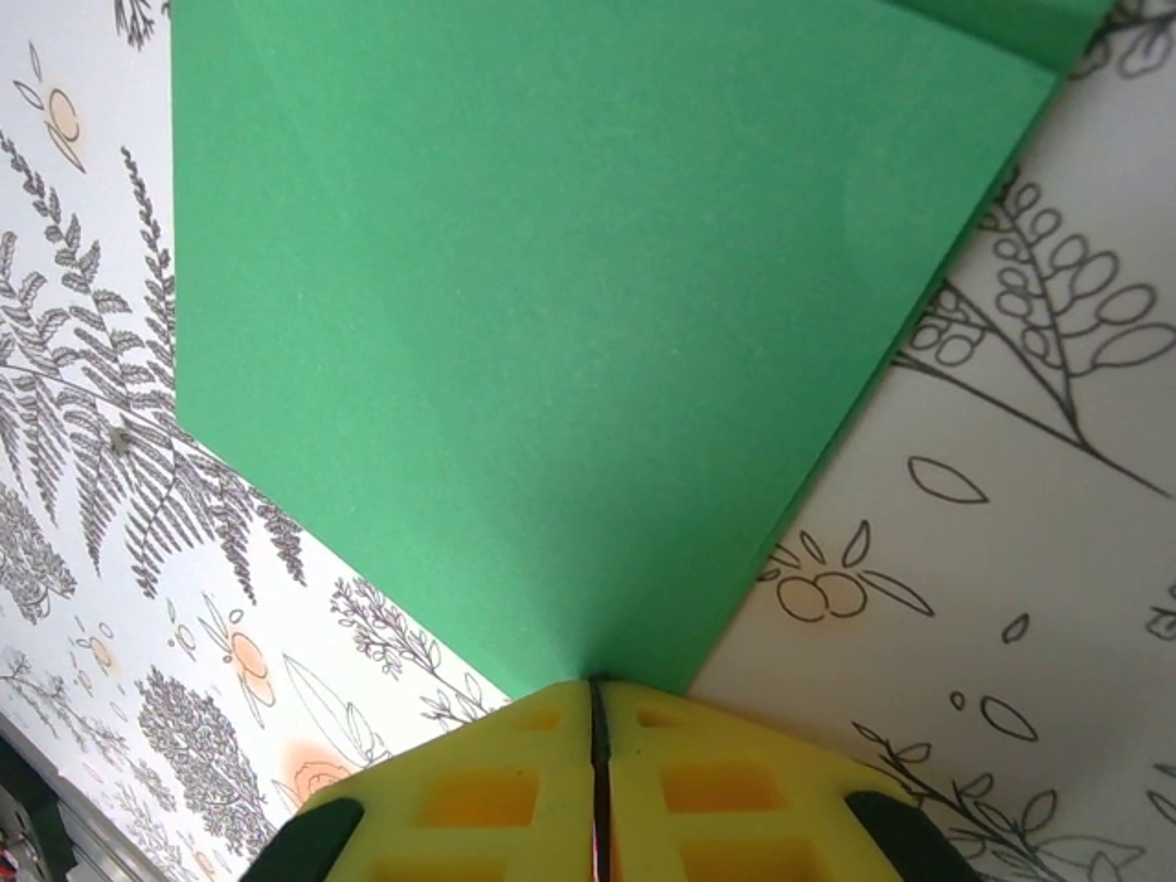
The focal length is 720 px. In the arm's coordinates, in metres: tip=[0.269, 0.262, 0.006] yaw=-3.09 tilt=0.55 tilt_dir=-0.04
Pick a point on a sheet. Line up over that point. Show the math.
Sheet: at (550, 331)
Spot straight below the gripper: (602, 713)
Gap right in the image ≈ -0.004 m
Gap up in the image ≈ 0.050 m
Image right, in the arm's axes = (cos(yaw), sin(yaw)) = (cos(-3.09), sin(-3.09)) = (-0.999, -0.052)
Image up, in the arm's axes = (-sin(yaw), cos(yaw)) = (0.052, -0.999)
Move = gap right × image right + gap up × image up = -0.004 × (-0.999, -0.052) + 0.050 × (0.052, -0.999) = (0.007, -0.050) m
Target = tip + move = (0.269, 0.262) + (0.007, -0.050) = (0.276, 0.212) m
Distance to move = √(0.007² + (-0.050)²) = 0.050 m
Lined up to begin with (within 0.02 m)? 0.050 ≥ 0.02, so no
